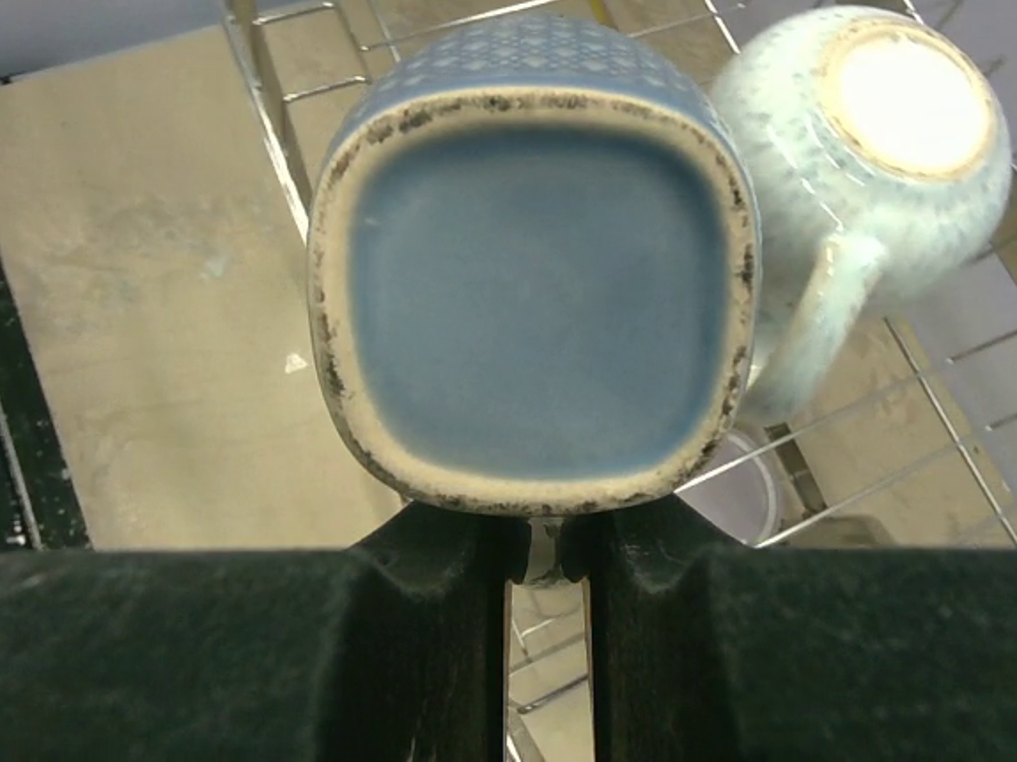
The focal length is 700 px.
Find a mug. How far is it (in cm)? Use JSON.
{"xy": [532, 243], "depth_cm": 7.6}
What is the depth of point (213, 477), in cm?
53.1
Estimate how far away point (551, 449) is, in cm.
8.0
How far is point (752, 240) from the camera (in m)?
0.076
